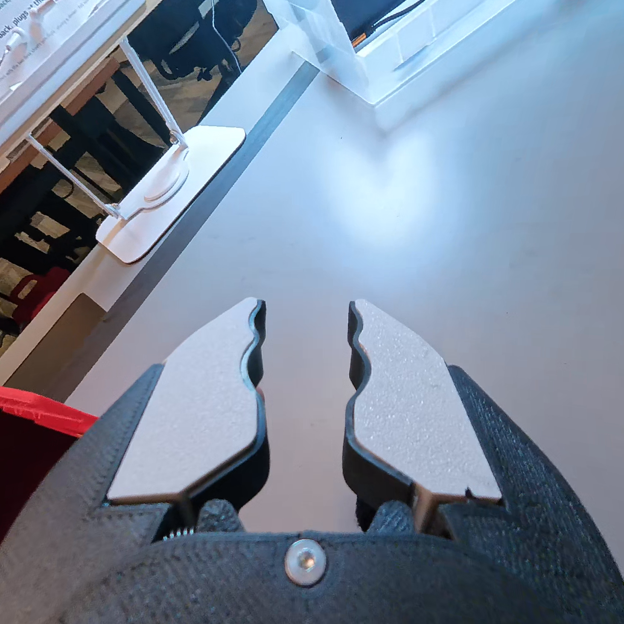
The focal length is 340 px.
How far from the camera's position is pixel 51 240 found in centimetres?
203.7

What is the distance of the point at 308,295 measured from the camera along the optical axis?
260mm

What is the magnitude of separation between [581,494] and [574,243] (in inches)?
5.07

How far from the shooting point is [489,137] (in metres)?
0.260

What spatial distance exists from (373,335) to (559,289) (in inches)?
5.42

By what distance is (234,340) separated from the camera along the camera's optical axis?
0.101 m

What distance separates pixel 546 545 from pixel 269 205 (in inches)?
13.07

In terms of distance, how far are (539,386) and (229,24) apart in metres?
2.474

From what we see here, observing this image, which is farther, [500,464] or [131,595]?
[500,464]

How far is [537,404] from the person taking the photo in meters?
0.161

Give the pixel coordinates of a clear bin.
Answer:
(421, 64)

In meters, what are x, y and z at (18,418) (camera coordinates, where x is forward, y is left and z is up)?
(0.226, 0.198, -0.073)

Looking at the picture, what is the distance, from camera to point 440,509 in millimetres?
60

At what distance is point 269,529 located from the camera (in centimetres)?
18.4

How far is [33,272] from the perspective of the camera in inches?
68.17

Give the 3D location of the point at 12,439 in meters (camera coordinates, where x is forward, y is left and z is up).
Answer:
(0.224, 0.201, -0.087)

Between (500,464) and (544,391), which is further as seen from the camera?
(544,391)

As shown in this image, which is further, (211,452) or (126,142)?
(126,142)
